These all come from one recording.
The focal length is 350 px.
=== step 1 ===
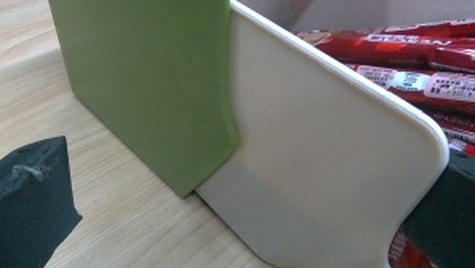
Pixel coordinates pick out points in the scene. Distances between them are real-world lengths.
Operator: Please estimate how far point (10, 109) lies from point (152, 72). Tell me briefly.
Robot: Straight line: 14.0 centimeters.
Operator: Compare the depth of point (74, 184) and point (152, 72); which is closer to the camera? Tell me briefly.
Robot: Looks like point (152, 72).
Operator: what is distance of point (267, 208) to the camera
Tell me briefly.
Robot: The depth is 13.5 centimeters.
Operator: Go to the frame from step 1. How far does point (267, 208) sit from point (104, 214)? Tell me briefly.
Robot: ~9.1 centimeters
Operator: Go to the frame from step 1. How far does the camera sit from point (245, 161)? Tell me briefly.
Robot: Estimated at 13.6 centimeters.
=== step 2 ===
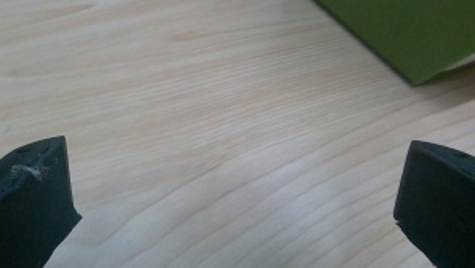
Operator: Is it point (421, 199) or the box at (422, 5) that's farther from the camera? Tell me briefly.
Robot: The box at (422, 5).
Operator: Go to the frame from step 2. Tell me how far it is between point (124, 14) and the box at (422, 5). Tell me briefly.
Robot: It's about 16.7 centimeters.
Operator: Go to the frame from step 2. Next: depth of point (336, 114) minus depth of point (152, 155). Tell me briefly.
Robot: by 2.8 centimeters
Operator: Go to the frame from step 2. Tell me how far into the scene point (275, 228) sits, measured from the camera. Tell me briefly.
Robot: 13.7 centimeters, roughly.
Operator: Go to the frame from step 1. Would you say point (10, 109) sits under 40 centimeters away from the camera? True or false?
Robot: True
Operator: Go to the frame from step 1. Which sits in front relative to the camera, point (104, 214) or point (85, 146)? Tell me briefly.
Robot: point (104, 214)
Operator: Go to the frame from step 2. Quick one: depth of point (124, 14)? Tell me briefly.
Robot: I'd say 21.7 centimeters.
